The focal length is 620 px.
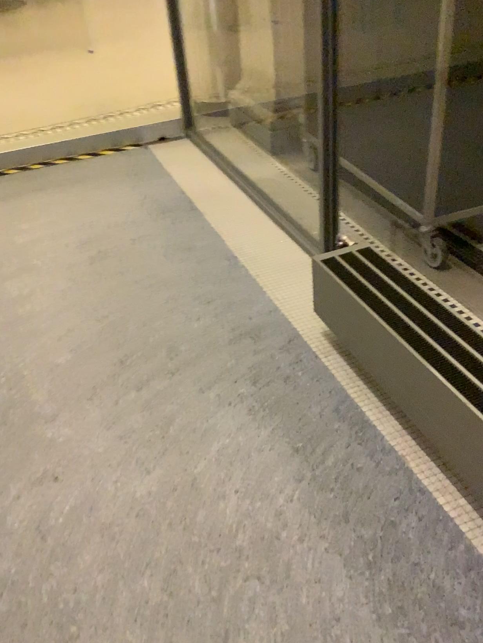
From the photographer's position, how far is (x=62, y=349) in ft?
7.12

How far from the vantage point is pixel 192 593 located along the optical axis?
1358 millimetres

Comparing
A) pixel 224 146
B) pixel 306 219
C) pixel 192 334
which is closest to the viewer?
pixel 192 334

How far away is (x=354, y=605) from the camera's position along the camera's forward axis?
1296 millimetres

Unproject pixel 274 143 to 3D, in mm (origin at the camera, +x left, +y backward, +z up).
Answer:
(-192, -3607, 1028)

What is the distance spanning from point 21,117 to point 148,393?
359 cm

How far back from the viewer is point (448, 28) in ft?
6.53

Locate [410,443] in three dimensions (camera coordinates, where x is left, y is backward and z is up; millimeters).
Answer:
(-449, -1649, -325)

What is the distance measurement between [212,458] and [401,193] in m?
1.42

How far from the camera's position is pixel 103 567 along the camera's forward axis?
4.71 feet

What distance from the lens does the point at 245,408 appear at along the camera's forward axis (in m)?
1.84

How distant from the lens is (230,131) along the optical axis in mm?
4013

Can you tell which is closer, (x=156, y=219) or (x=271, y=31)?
(x=156, y=219)

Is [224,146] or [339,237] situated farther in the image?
[224,146]

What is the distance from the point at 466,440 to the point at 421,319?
364 mm

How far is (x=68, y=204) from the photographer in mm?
3249

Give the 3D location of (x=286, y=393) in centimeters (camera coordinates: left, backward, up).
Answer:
(-14, -187, -22)

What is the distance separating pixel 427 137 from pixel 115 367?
4.38ft

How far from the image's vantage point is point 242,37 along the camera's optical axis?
359 centimetres

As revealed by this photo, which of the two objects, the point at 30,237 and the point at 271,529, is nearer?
the point at 271,529

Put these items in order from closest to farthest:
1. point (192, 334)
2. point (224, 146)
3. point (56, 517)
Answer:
1. point (56, 517)
2. point (192, 334)
3. point (224, 146)

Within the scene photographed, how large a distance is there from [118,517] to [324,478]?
0.53m

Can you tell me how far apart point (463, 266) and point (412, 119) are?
2.02 ft
